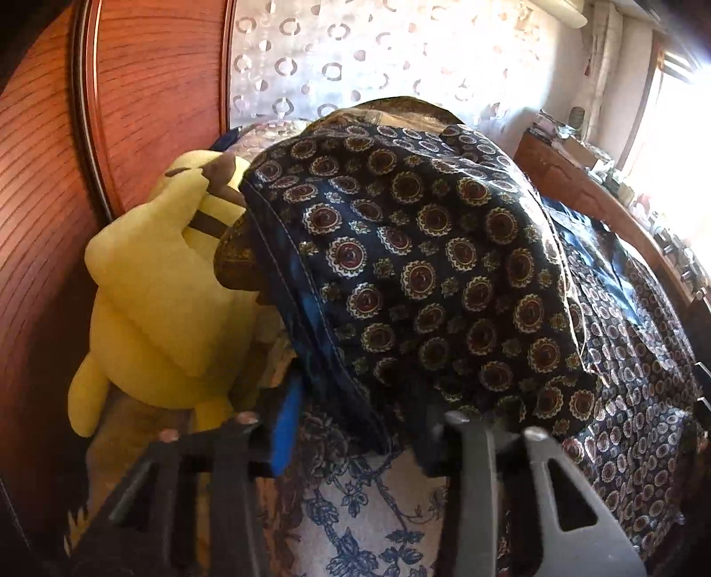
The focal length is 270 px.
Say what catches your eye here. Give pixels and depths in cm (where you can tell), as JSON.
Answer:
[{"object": "wooden wardrobe", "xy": [147, 89]}, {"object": "floral sheet", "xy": [369, 511], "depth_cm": 7.1}, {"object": "yellow plush toy", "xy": [165, 311], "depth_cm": 17.7}]

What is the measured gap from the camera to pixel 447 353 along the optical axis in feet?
0.280

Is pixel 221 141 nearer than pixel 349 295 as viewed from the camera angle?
No

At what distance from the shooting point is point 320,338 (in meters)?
0.079

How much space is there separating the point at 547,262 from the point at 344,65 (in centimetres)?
197.2

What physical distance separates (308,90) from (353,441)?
6.644 feet

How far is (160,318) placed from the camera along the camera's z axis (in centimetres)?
17.7

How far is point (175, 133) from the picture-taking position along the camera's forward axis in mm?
553

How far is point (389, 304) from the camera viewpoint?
0.276 ft

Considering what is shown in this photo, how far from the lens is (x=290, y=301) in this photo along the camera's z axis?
82 millimetres

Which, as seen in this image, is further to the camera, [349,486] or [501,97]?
[501,97]

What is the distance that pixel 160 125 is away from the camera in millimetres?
466

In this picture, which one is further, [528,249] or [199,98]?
[199,98]

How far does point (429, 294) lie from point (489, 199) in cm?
4.3

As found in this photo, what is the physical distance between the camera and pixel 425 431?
7.0 cm

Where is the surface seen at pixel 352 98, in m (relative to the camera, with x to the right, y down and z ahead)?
(-0.001, -1.358, 1.529)

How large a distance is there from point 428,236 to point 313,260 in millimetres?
40

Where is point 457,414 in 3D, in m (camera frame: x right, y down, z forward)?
(0.032, 0.037, 0.073)
